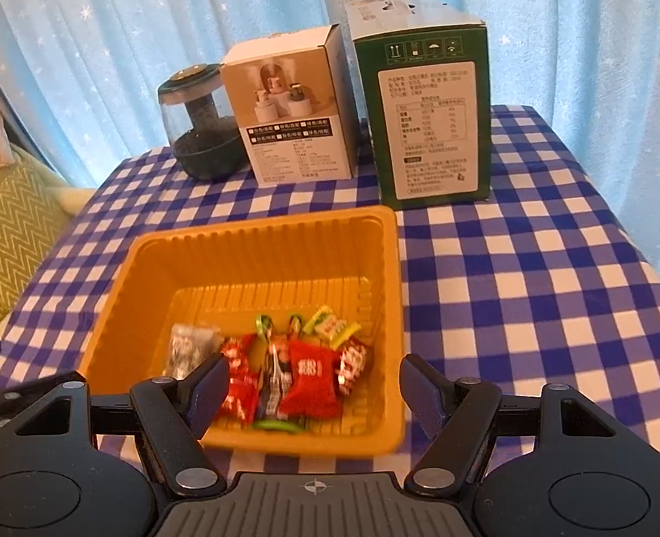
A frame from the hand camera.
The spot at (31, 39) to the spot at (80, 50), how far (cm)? 27.1 cm
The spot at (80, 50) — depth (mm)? 791 mm
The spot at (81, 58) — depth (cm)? 82.0 cm
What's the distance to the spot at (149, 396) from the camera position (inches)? 3.3 in
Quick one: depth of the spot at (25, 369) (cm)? 39.1 cm
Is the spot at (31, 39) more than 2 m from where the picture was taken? No
